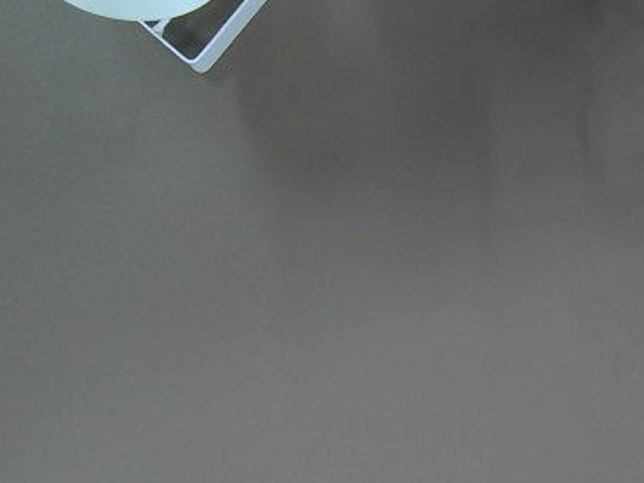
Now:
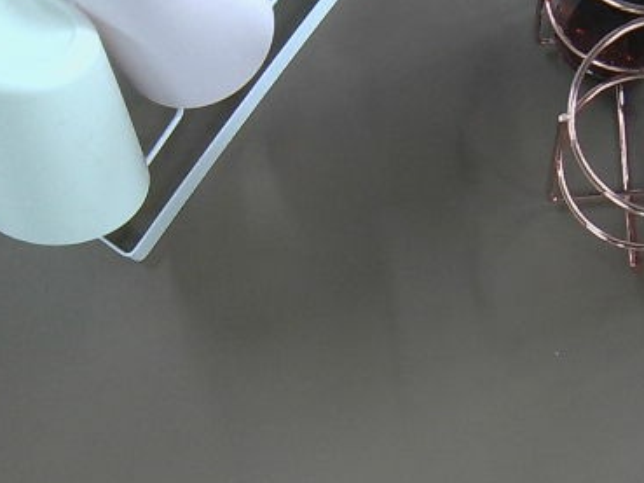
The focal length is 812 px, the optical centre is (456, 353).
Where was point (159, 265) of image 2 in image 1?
[224, 81]
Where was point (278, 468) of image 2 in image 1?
[342, 323]
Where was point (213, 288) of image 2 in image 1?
[284, 113]
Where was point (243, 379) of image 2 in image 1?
[310, 220]
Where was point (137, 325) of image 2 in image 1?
[194, 146]
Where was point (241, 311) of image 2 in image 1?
[314, 142]
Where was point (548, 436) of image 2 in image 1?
out of view
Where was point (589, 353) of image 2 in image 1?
out of view
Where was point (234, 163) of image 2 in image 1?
out of view
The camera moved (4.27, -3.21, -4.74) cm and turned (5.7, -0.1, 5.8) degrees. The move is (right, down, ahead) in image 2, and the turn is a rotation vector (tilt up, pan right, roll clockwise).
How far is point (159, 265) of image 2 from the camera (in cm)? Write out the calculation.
Same point in image 1: (224, 81)
Lens distortion: small
Without the rotation = (224, 81) rotated by (-5.7, 0.1, -5.8) degrees = (210, 192)
Parallax in y = 192 - 265 = -73 px
Pixels from centre = 192 - 353 = -161 px
Depth = (focal length * move down - pixels from centre * move ahead) / parallax = (812 * (-3.21) - (-161) * (-4.74)) / (-73) = (-2606.52 - 763.14) / (-73) = -3369.66 / (-73) = 46.2 cm
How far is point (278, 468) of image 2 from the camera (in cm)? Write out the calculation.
Same point in image 1: (342, 323)
Lens distortion: small
Without the rotation = (342, 323) rotated by (-5.7, 0.1, -5.8) degrees = (345, 415)
Parallax in x = 345 - 278 = 67 px
Pixels from centre = 345 - 456 = -111 px
Depth = (focal length * move right - pixels from centre * move ahead) / parallax = (812 * 4.27 - (-111) * (-4.74)) / 67 = (3467.24 - 526.14) / 67 = 2941.1 / 67 = 43.9 cm
